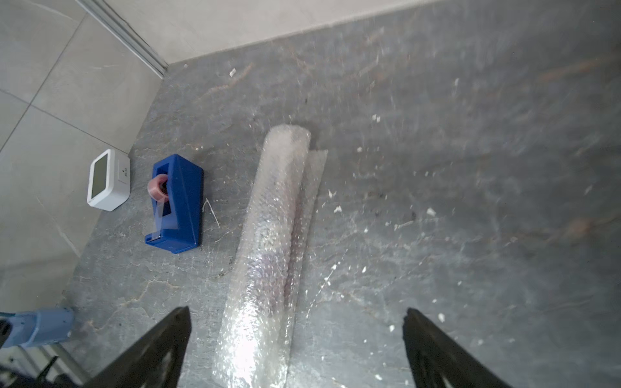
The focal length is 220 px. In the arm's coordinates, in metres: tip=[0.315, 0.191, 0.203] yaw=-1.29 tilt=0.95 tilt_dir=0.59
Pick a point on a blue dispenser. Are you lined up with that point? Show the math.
Blue dispenser: pixel (177, 204)
Where the gripper would land if lowered vertically: (363, 307)
Gap right in the picture: about -0.283 m
Gap up in the picture: about 0.141 m
Picture right, in the arm's axes = (cos(yaw), sin(yaw)) = (cos(-1.29), sin(-1.29)) = (0.277, -0.961)
Picture up, in the arm's axes = (-sin(yaw), cos(yaw)) = (0.961, 0.277)
Move = gap right * picture right + gap up * picture up = -0.283 * (0.277, -0.961) + 0.141 * (0.961, 0.277) = (0.057, 0.311) m
Target = tip + move = (0.315, 0.191) + (0.057, 0.311) = (0.372, 0.502) m
Distance to move = sqrt(0.057^2 + 0.311^2) = 0.316 m
Lined up (within 0.02 m)? 0.316 >= 0.02, so no
